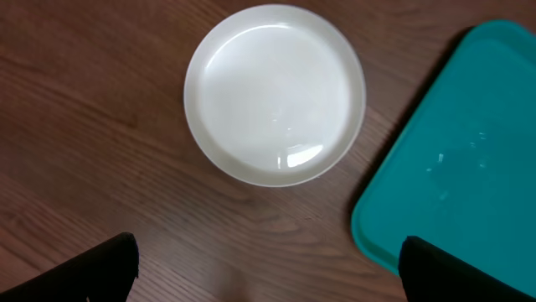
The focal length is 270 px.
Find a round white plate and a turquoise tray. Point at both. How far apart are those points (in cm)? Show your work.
Round white plate: at (274, 85), depth ≈ 29.5 cm
Turquoise tray: at (449, 194), depth ≈ 31.6 cm
Difference across the image ≈ 23.9 cm
Depth difference = 31.6 − 29.5 = 2.1 cm
Total distance = √(difference across the image² + depth difference²) = √(23.9² + 2.1²) = 24.0 cm
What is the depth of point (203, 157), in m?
0.302
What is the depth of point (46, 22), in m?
0.286
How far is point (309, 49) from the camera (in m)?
0.290
